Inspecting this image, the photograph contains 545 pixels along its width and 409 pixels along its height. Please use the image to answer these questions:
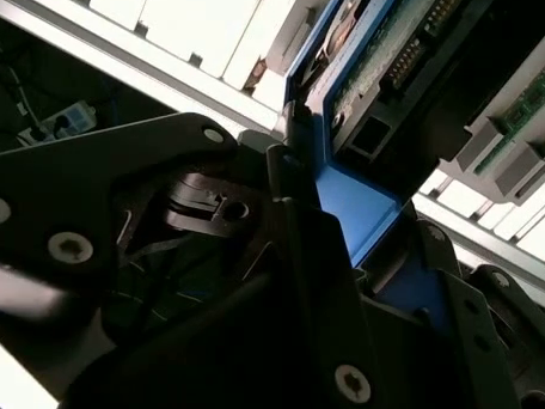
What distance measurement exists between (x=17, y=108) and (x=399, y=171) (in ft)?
4.542

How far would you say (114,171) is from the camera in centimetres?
8.7

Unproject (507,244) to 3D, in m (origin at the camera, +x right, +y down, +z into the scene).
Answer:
(0.189, 0.032, 0.370)

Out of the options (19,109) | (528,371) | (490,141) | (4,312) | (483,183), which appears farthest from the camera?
(19,109)

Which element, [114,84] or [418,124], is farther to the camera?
[114,84]

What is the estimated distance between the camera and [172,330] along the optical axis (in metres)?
0.071

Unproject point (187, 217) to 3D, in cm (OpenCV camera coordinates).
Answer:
(-1.9, 0.3, 10.7)

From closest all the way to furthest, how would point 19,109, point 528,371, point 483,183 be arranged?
point 528,371 → point 483,183 → point 19,109

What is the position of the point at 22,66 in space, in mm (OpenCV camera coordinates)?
(-636, -352, 1221)

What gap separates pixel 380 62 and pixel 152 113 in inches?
47.13

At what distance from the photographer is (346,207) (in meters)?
0.126

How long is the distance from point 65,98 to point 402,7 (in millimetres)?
1284

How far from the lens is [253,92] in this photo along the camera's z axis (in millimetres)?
330

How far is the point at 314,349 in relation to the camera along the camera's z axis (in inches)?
2.65

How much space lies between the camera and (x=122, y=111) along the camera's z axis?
1258mm

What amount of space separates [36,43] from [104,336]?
4.328 feet

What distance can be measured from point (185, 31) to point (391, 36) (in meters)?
0.215

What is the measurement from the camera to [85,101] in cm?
125.3

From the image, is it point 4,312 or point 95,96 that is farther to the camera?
point 95,96

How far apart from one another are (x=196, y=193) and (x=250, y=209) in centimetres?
1.4

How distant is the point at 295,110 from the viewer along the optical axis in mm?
163

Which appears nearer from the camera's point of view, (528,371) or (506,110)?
(528,371)

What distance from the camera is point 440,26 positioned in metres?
0.106
